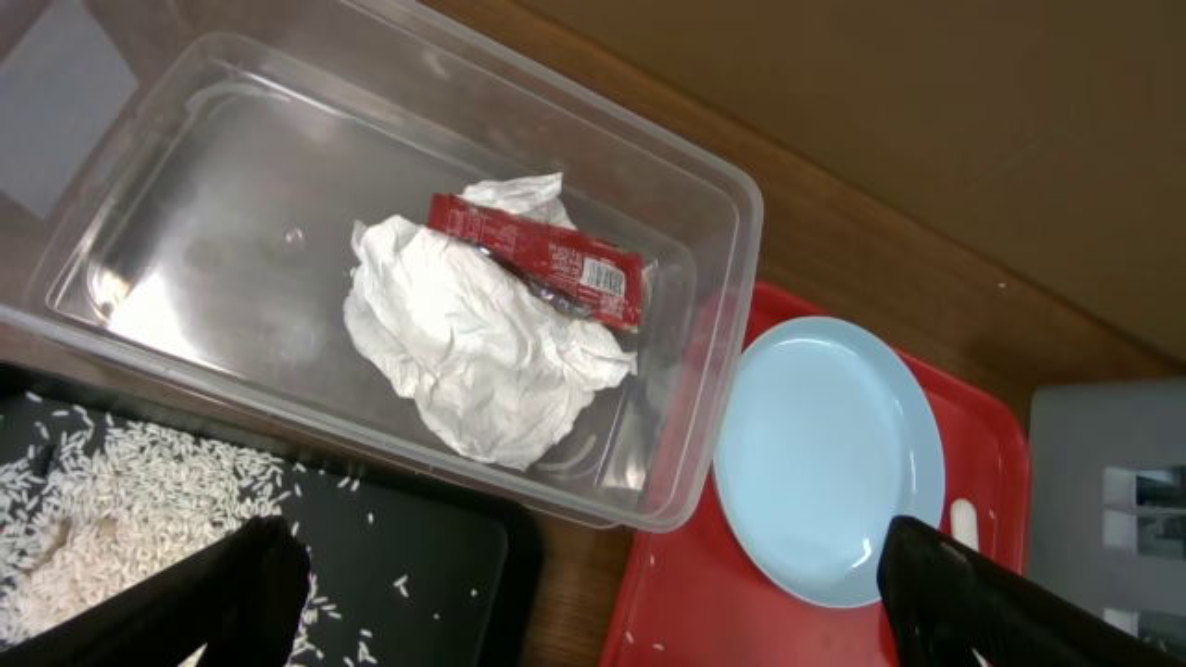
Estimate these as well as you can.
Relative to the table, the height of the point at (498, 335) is 30 millimetres.
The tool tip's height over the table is 245 millimetres.
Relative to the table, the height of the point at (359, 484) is 0 millimetres.
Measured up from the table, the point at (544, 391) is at 17 millimetres.
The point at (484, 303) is 34 millimetres above the table.
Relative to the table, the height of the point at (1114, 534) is 59 millimetres.
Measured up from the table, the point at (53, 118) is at 56 millimetres.
